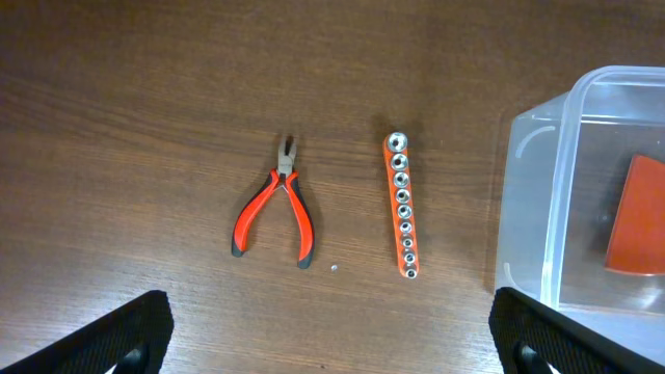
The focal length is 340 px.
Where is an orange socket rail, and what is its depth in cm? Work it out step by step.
Position in the image: (396, 156)
Edge pixels: (393, 133), (408, 278)
Span in the image = sqrt((408 - 393)^2 + (278 - 133)^2) = 146 px
Actual span ≈ 12.0 cm
Depth = focal length * actual span / span in the image = 340 * 12.0 / 146 = 27.9 cm
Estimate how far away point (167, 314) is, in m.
0.096
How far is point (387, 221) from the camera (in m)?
0.292
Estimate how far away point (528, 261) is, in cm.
29.0
